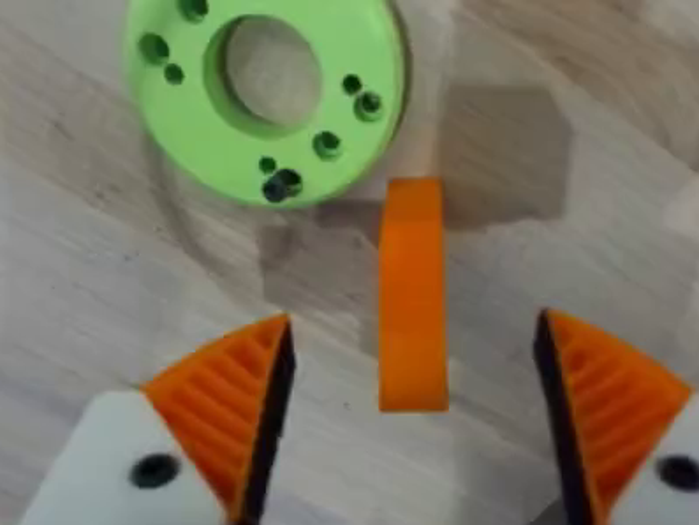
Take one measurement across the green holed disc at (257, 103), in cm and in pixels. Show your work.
Real size ~ 8.6 cm
Endpoints: (138, 103), (402, 103)
Size in pixels = 402 - 138 = 264 px
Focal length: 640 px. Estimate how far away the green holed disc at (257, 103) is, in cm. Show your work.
Depth = focal length * real size / size in pixels = 640 * 8.6 / 264 = 20.8 cm
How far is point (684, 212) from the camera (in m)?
0.244
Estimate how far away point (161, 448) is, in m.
0.150
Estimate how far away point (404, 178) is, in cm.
23.9
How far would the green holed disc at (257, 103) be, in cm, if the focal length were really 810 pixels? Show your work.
Depth = focal length * real size / size in pixels = 810 * 8.6 / 264 = 26.4 cm
